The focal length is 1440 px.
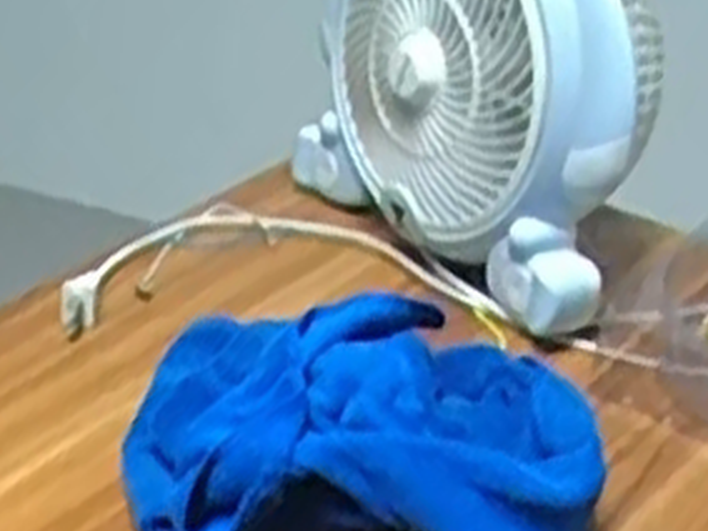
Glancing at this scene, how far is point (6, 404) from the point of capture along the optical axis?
75.9cm

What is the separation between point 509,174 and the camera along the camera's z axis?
0.81m

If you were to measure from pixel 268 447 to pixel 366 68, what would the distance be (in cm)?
34.3

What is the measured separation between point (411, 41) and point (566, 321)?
0.621 feet

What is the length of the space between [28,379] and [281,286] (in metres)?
0.18

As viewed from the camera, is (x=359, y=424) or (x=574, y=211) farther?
(x=574, y=211)

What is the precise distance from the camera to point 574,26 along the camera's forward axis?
0.78 metres

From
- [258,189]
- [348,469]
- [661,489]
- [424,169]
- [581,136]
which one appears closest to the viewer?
[348,469]

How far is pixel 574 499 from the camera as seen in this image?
2.029 ft

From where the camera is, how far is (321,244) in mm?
902

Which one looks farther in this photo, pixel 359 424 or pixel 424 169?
pixel 424 169

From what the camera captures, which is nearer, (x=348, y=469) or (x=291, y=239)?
(x=348, y=469)

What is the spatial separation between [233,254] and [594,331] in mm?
238

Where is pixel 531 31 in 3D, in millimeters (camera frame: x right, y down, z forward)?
(98, -129, 794)

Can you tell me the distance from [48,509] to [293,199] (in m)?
0.35

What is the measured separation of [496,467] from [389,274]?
0.26 meters

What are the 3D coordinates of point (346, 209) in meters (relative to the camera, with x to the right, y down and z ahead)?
(-0.005, -0.038, 0.962)

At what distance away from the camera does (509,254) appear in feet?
2.70

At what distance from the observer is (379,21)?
0.89 m

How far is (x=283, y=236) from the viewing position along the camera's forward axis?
91.2 centimetres

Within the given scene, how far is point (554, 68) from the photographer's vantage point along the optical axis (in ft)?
2.58

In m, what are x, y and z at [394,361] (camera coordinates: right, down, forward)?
(0.019, 0.045, 0.667)

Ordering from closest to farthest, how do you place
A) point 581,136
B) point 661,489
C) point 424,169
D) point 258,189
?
point 661,489 → point 581,136 → point 424,169 → point 258,189
